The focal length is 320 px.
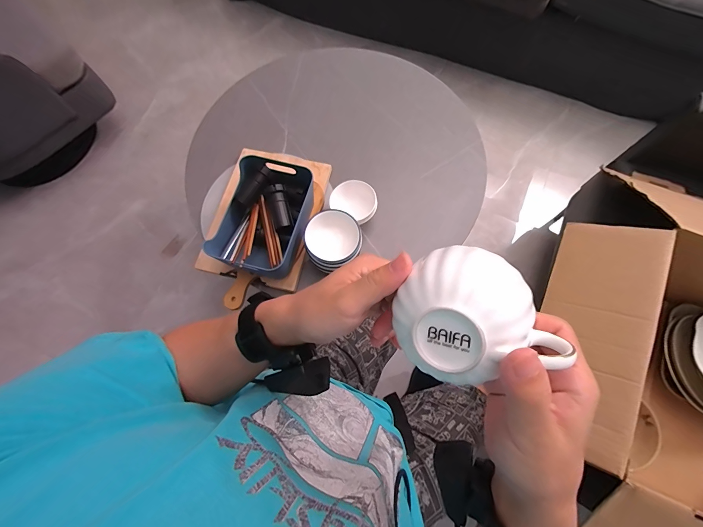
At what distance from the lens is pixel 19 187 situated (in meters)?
1.245

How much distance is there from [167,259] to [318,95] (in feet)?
2.777

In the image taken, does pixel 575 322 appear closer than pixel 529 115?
Yes

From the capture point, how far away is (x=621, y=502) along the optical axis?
0.428 metres

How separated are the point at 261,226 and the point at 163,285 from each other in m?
0.737

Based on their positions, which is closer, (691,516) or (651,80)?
(691,516)

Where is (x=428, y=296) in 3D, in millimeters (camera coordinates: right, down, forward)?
(46, 19, 187)

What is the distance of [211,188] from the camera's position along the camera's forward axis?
2.636ft

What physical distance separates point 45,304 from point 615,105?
2410 mm

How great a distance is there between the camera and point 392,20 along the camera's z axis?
1.397 meters

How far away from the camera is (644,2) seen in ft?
3.481

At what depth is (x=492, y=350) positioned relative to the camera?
174mm

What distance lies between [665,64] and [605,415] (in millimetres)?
1439

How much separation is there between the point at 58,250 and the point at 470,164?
1.498 m

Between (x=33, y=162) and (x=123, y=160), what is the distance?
284mm

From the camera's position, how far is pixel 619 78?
1.257 metres

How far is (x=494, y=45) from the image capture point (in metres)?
1.322

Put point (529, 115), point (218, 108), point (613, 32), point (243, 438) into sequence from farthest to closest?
point (529, 115)
point (613, 32)
point (218, 108)
point (243, 438)

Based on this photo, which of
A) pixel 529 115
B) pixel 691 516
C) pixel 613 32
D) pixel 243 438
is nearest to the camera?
pixel 243 438

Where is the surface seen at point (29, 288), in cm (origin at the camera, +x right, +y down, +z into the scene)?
(-122.0, 9.4, 119.6)

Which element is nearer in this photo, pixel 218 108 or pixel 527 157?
pixel 218 108

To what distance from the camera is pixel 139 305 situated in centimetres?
118.2

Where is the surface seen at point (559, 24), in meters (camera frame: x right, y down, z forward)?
(0.774, -0.891, 1.176)
